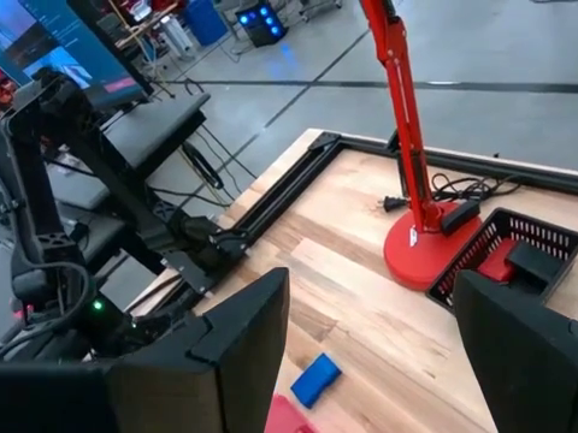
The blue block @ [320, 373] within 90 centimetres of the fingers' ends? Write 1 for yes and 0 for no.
1

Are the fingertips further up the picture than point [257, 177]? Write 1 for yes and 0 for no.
0

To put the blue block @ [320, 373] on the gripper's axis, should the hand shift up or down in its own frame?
down

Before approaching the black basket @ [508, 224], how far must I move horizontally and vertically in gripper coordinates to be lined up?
21.1 centimetres right and 12.9 centimetres down

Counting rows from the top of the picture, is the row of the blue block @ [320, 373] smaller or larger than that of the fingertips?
larger

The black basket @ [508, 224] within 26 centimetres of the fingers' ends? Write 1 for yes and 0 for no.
0

